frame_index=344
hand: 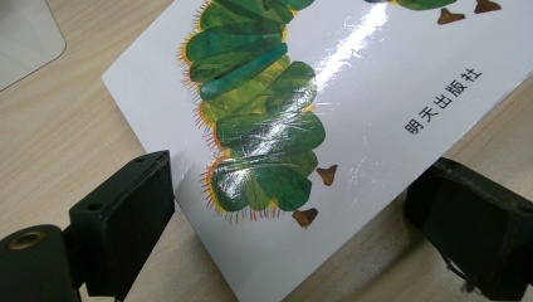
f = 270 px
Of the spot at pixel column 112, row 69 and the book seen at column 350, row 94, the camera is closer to the book seen at column 350, row 94.
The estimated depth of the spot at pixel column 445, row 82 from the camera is 0.080 meters.
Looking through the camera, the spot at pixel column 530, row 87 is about 0.109 meters away.
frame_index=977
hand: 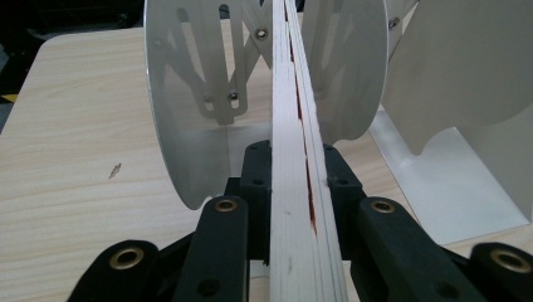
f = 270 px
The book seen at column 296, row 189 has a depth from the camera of 0.081 meters.
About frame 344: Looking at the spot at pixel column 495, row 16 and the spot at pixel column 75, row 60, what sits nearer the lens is the spot at pixel column 495, row 16.
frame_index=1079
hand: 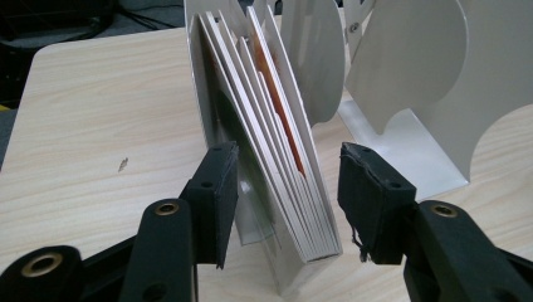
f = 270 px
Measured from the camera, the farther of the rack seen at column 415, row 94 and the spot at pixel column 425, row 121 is the spot at pixel column 425, row 121.
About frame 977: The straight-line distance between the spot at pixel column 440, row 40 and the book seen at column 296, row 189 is 0.165 meters.
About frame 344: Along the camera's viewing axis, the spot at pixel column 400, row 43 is 0.087 meters out.
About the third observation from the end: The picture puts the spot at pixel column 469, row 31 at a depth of 0.081 meters.
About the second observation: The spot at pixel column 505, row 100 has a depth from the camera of 0.143 meters.
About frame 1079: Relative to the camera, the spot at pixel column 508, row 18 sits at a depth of 0.205 meters.
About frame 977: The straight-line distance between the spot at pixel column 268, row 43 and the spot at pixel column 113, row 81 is 0.198 meters.
